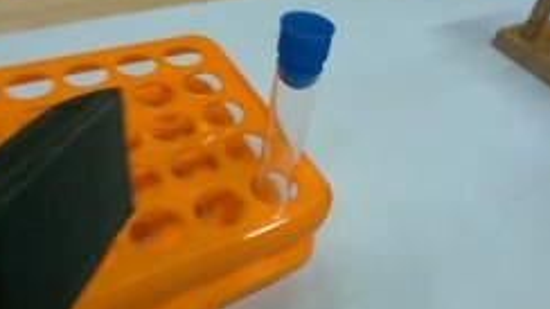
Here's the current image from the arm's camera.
3 cm: is the blue cap near <307, 30> wider than that?
a: No
b: Yes
=> a
If you measured the blue cap near <307, 30> with a tape, what would you get along its longest side?
a: 2.3 cm
b: 4.8 cm
=> a
